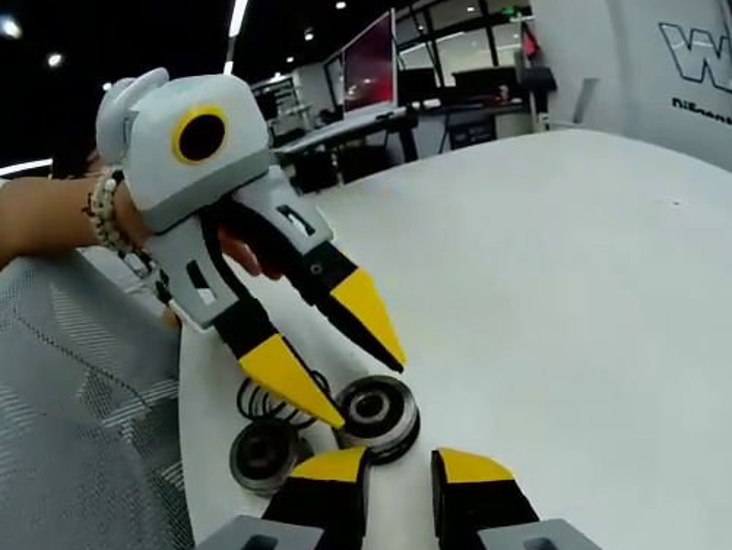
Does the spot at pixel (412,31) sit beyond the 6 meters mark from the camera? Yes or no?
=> no
